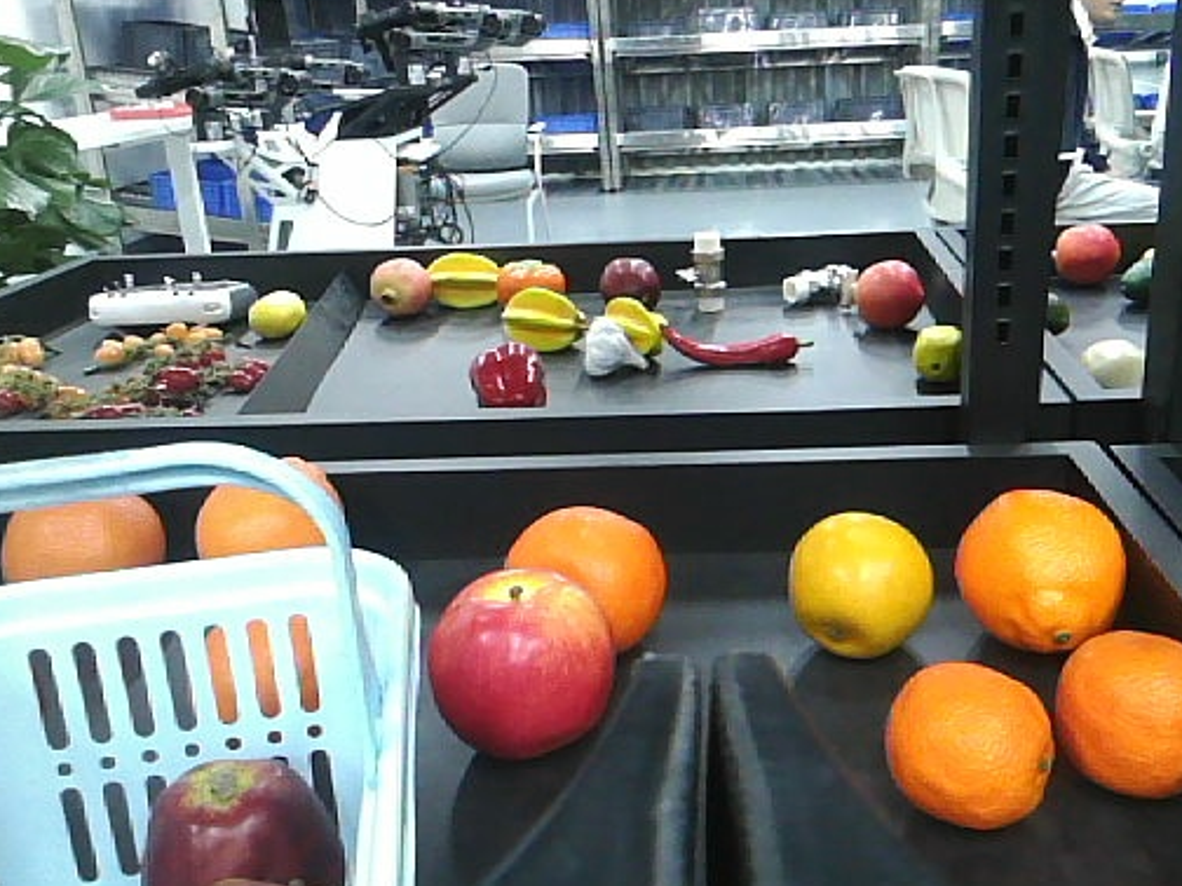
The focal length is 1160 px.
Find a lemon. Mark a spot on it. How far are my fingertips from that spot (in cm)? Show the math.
Where the fingertips would meet: at (695, 744), depth ~ 12.0 cm
Lemon: at (859, 570), depth ~ 65.8 cm
Forward = object depth - fingertip depth = 65.8 - 12.0 = 53.8 cm
Right of the fingertips ~ 9.3 cm
Down from the fingertips ~ 3.6 cm
Distance = sqrt(forward**2 + right**2 + down**2) = sqrt(53.8**2 + 9.3**2 + 3.6**2) = 54.7 cm
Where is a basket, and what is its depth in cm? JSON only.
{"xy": [83, 704], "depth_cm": 48.5}
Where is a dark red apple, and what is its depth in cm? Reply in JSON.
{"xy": [240, 816], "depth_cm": 44.9}
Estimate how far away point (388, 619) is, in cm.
44.8
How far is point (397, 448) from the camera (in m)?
0.934
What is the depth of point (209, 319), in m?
1.460
